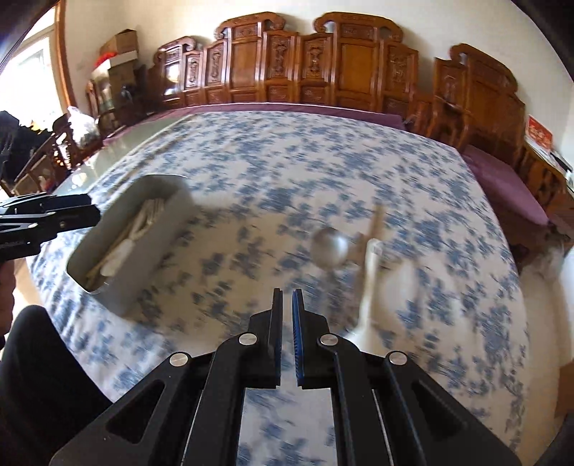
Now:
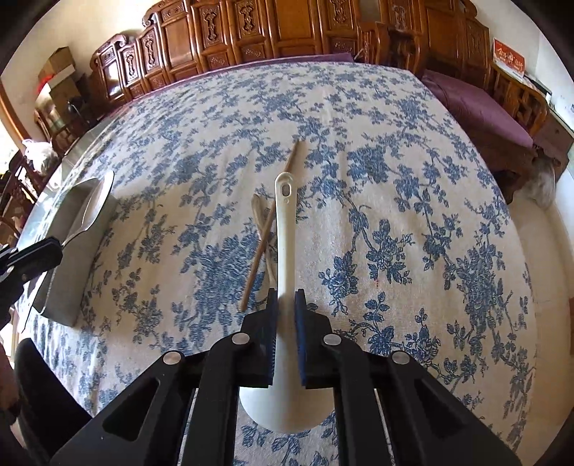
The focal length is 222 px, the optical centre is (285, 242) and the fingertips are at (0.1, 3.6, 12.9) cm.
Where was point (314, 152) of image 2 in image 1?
[390, 217]
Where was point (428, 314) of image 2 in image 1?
[460, 347]
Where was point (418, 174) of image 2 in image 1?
[461, 248]
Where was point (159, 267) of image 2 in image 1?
[255, 284]
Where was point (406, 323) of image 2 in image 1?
[447, 351]
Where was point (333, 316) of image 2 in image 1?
[403, 342]
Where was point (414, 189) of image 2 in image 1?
[458, 260]
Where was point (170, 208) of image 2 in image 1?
[265, 232]
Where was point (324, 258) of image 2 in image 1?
[400, 301]
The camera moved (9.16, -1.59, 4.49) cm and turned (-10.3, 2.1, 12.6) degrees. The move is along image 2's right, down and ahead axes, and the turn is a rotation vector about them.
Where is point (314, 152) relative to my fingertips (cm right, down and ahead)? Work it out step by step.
In image 1: (390, 217)
Lens distortion: too large to triangulate
Estimated depth ~ 24.2 cm
Right of the camera ~ 3.3 cm
Down from the camera ~ -10.4 cm
From the fingertips = (right, down, depth) - fingertips = (3.3, -10.4, 24.2) - (0.1, 3.6, 12.9) = (3.2, -14.0, 11.3) cm
Between the fingers? no
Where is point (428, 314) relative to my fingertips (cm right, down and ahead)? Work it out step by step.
In image 1: (460, 347)
Lens distortion: too large to triangulate
Estimated depth ~ 13.8 cm
Right of the camera ~ 11.0 cm
Down from the camera ~ 5.6 cm
From the fingertips = (right, down, depth) - fingertips = (11.0, 5.6, 13.8) - (0.1, 3.6, 12.9) = (10.9, 2.0, 0.9) cm
Between the fingers? no
